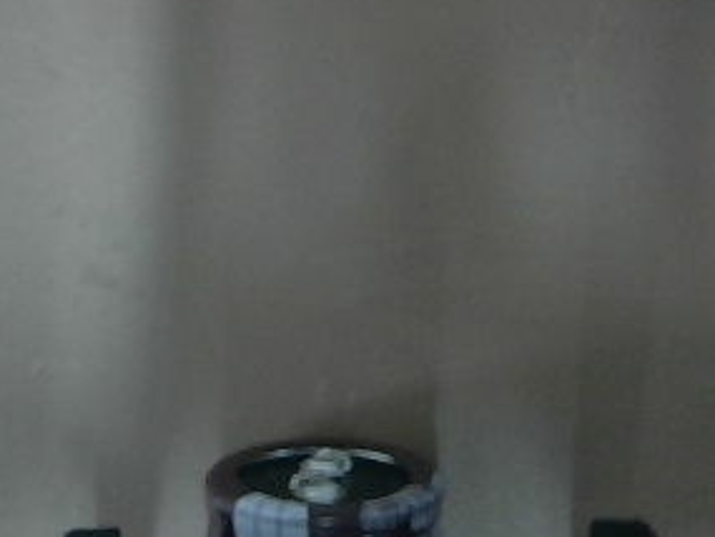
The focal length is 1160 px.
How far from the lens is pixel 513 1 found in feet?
0.512

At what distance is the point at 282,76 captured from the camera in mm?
158

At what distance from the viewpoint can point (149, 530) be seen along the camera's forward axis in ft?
0.549

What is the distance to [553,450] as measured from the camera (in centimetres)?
16.5

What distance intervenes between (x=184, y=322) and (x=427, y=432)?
37 millimetres

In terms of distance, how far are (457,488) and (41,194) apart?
0.233 feet

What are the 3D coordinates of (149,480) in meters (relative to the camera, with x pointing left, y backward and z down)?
(0.030, -0.166, 0.030)

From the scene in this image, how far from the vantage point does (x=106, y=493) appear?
0.167 metres

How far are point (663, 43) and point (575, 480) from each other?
0.199ft

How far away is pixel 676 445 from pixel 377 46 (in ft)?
0.223

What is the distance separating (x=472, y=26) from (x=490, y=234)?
0.028 m

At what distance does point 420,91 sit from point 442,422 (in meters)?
0.046

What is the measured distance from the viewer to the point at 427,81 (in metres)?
0.158

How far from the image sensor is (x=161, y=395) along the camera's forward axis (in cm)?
16.5

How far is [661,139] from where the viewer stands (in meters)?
0.159

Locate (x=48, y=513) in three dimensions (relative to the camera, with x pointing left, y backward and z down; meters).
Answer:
(0.044, -0.167, 0.035)

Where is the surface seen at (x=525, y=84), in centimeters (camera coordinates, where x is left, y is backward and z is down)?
(-2.3, -15.8, -2.5)

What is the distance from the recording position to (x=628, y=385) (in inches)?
6.46
